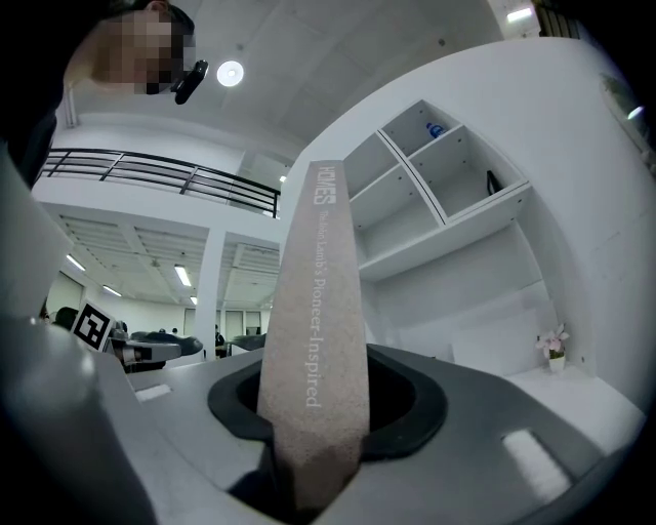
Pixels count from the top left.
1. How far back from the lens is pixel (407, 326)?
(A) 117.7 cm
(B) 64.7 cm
B
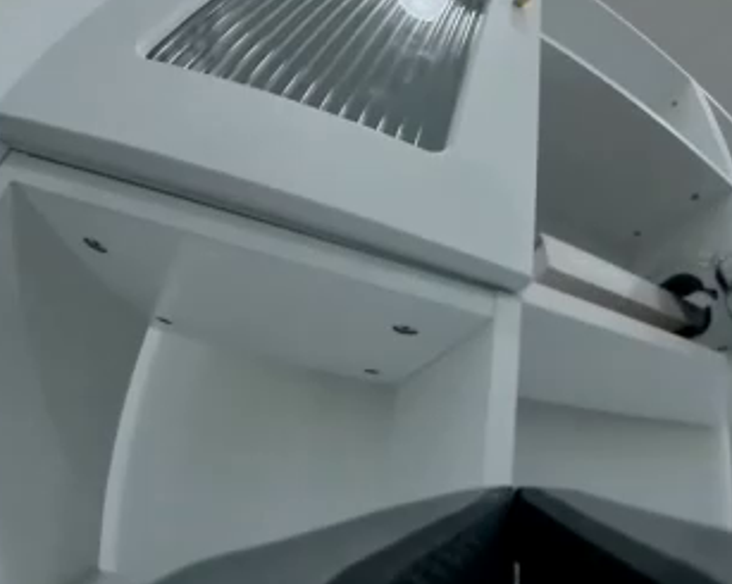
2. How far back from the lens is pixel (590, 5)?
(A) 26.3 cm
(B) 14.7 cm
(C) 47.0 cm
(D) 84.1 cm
C
